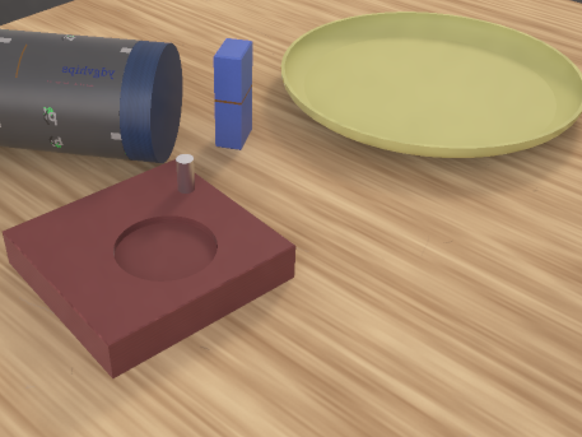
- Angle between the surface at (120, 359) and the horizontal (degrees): 90 degrees
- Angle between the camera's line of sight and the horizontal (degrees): 37 degrees
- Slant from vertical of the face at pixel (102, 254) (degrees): 90 degrees
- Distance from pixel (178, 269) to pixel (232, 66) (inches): 5 in
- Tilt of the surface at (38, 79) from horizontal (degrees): 49 degrees
